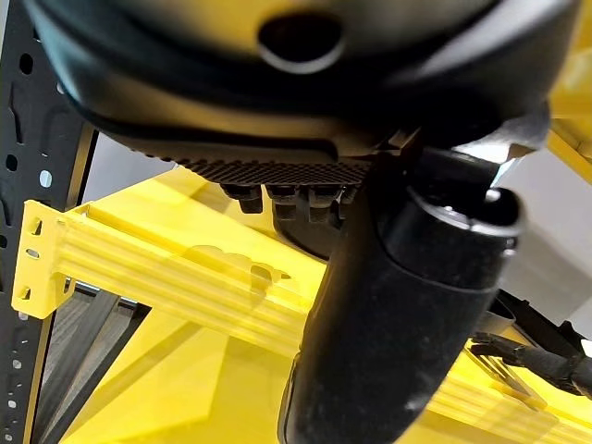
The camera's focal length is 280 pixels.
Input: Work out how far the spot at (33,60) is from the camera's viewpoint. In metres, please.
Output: 0.176
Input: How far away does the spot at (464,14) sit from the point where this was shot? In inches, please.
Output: 1.7
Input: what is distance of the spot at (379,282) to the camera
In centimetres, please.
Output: 6.9
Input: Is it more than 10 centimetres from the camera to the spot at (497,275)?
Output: no
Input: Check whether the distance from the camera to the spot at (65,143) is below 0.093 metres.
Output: no
